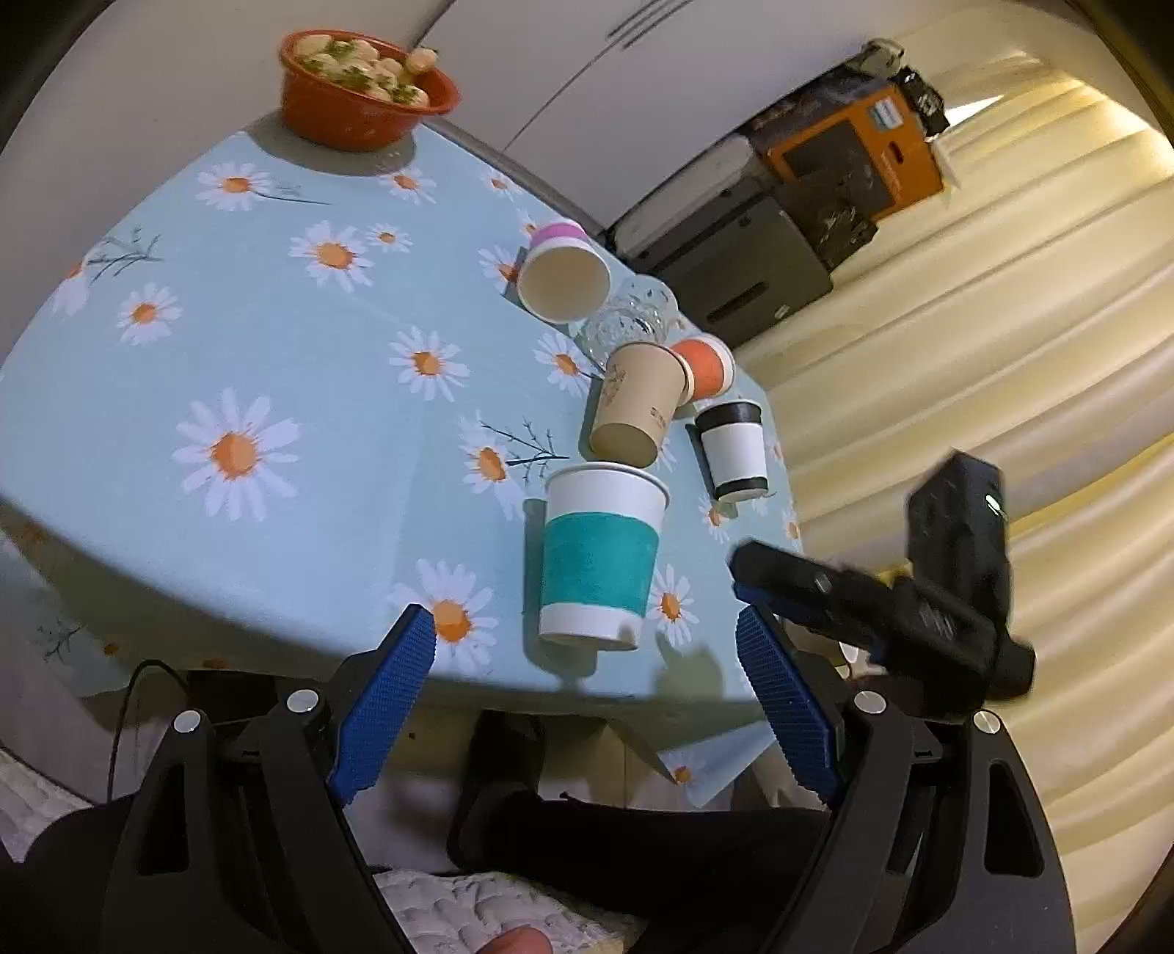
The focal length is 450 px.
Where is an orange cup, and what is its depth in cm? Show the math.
Pixel: (707, 365)
Endpoints: (696, 336), (717, 395)
Size in pixels = √((717 − 696)² + (395 − 336)²) = 63 px
Physical size ≈ 6.4 cm
Distance = focal length × physical size / size in pixels = 450 × 6.4 / 63 = 45.7 cm
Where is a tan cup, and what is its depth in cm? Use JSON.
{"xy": [640, 403], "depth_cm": 31.8}
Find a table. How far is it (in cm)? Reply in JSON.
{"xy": [243, 558], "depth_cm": 15.0}
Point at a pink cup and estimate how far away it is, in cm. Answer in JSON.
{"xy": [560, 270], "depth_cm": 32.8}
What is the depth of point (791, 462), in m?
1.179
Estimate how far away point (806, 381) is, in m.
1.198
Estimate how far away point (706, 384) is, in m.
0.429
